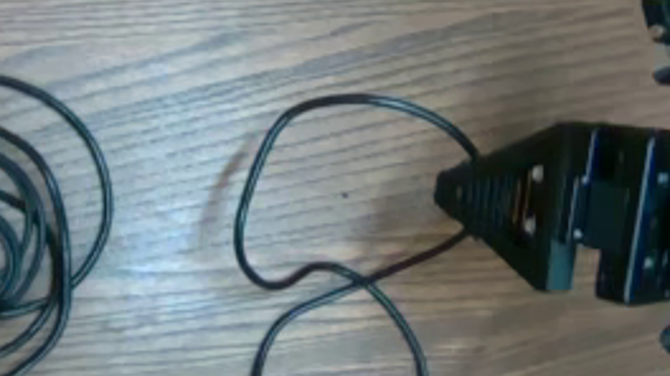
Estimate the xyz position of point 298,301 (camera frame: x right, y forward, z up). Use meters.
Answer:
(-0.021, 0.453, -0.063)

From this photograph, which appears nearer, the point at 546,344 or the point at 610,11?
the point at 546,344

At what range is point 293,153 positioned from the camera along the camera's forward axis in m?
0.462

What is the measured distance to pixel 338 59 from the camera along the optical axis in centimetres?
47.7

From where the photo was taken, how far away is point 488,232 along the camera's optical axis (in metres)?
0.364

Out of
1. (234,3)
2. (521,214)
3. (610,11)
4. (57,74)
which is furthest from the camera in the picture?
(610,11)

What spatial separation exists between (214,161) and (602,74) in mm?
247

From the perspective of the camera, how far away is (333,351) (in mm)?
456

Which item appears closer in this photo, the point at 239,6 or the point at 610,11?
the point at 239,6

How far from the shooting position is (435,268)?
480 mm

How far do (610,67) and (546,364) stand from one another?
18.5cm

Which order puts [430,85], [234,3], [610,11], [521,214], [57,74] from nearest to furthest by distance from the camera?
[521,214] < [57,74] < [234,3] < [430,85] < [610,11]

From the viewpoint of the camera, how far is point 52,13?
0.431 m

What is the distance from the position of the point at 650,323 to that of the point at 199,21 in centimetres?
32.5

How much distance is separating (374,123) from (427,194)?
0.051 metres

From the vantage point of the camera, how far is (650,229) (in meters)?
0.321

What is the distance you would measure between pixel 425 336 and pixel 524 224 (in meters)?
0.142

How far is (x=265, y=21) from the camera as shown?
1.530ft

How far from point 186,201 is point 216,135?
0.131 ft

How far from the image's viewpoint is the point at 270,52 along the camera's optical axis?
46.5cm

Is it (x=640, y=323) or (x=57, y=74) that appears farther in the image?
(x=640, y=323)

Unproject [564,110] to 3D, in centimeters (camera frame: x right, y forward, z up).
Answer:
(13.6, 51.7, 4.5)

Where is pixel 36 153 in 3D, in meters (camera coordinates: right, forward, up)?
(-0.155, 0.418, 0.018)
